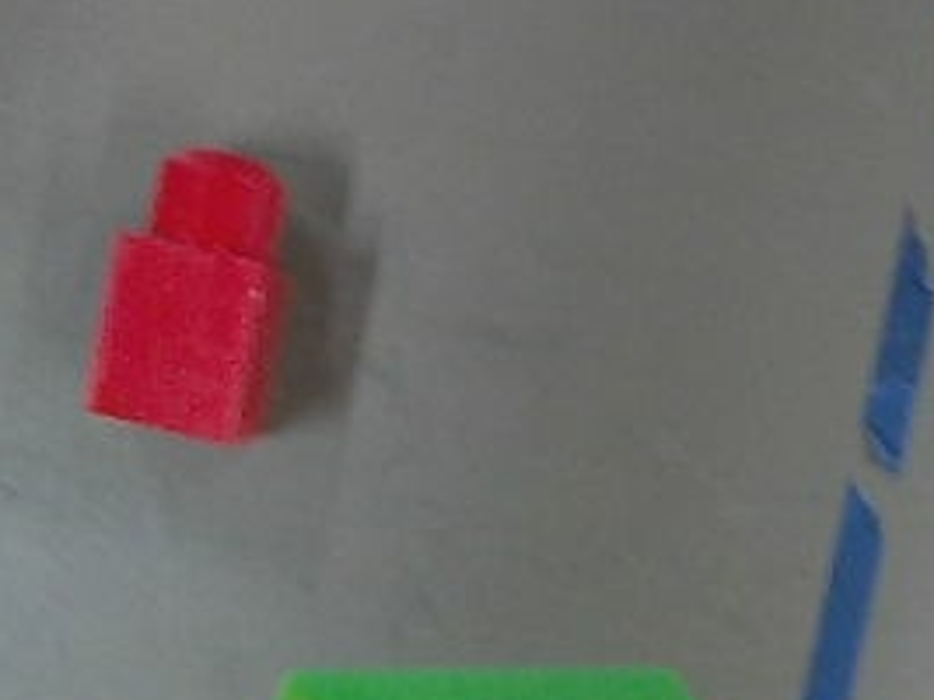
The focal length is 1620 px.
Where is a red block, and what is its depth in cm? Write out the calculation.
Location: (197, 288)
Endpoints: (172, 429), (224, 151)
Span in pixels = √((224 - 172)² + (429 - 151)²) = 283 px
True span ≈ 5.8 cm
Distance = focal length × true span / span in pixels = 1620 × 5.8 / 283 = 33.2 cm
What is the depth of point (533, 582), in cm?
35.1
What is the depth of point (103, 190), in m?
0.357
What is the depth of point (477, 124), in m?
0.351
